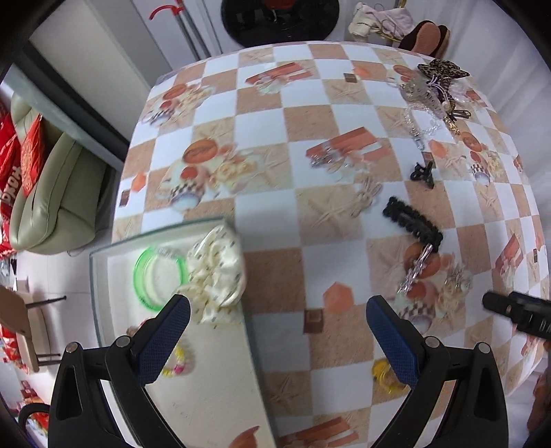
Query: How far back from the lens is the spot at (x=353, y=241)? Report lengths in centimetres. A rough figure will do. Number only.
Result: 21
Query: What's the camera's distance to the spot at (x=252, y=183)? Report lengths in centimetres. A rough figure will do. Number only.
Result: 23
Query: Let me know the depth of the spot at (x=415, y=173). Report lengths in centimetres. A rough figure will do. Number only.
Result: 21
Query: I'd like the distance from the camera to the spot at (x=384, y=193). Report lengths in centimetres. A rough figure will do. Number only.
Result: 21
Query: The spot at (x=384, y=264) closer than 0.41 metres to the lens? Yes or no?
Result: Yes.
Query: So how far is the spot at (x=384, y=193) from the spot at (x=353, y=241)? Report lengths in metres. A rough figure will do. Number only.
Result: 0.07
